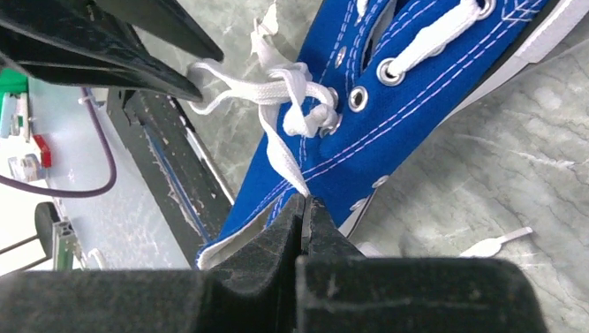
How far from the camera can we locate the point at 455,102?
0.426ft

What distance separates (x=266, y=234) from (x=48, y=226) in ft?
8.031

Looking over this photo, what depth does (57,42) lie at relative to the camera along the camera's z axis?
0.147 m

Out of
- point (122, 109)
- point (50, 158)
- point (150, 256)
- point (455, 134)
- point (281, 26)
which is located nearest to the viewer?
point (455, 134)

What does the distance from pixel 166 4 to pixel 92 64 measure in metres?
0.044

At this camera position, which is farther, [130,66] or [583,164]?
[130,66]

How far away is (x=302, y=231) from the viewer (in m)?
0.109

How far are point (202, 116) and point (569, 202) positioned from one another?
0.871 ft

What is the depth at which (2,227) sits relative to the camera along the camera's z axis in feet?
8.300

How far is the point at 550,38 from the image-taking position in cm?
11.6

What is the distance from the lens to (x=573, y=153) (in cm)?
13.4

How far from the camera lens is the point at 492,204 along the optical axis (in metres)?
0.160

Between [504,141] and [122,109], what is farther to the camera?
[122,109]

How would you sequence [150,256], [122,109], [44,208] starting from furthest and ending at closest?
[44,208]
[150,256]
[122,109]

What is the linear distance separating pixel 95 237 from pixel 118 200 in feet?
0.553

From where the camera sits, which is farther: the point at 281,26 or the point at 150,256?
the point at 150,256

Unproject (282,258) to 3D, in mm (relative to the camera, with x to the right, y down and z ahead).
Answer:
(-3, 20, 85)

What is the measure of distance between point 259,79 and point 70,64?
0.113 m

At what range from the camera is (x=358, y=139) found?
141 millimetres

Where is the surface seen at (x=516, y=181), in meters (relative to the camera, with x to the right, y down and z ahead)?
(0.091, 0.006, 0.151)

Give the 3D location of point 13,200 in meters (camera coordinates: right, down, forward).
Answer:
(-1.847, 0.225, 2.659)

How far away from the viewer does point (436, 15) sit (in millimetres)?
114

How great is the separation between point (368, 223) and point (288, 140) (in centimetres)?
8.0
